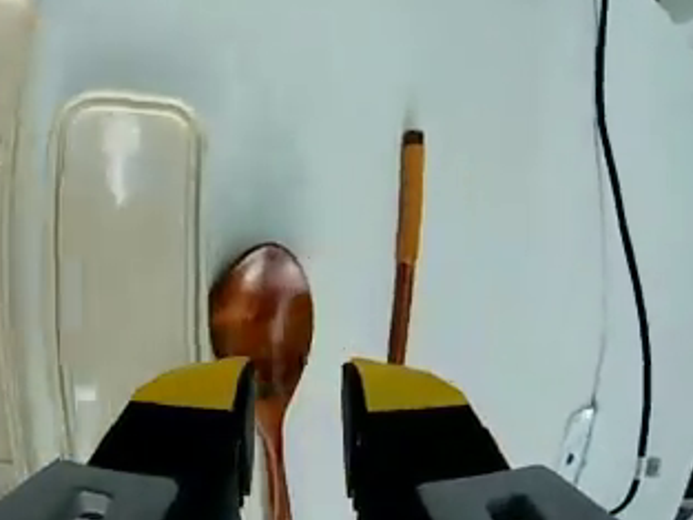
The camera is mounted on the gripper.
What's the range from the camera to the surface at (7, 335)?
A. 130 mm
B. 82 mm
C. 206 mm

A

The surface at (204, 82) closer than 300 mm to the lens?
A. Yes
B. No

A

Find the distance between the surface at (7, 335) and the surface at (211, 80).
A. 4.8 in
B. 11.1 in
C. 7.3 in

A

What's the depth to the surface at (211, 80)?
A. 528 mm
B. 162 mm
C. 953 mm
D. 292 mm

B

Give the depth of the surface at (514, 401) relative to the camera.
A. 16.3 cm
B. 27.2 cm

B

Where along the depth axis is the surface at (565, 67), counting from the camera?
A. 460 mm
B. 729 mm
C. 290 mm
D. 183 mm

C

